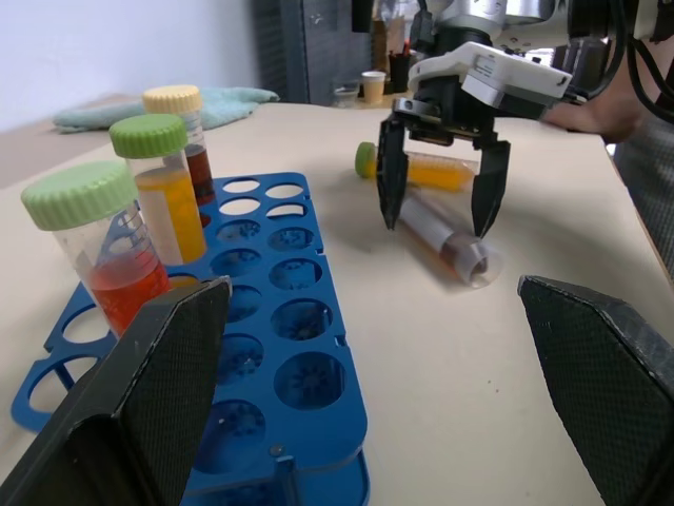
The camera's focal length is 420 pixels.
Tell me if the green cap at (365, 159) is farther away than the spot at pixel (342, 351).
Yes
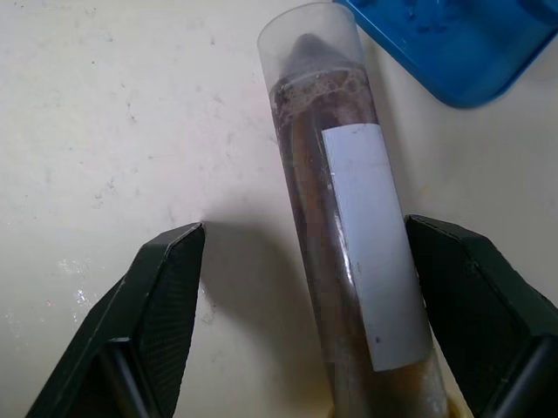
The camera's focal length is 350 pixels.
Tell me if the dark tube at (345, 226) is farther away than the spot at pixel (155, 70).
No
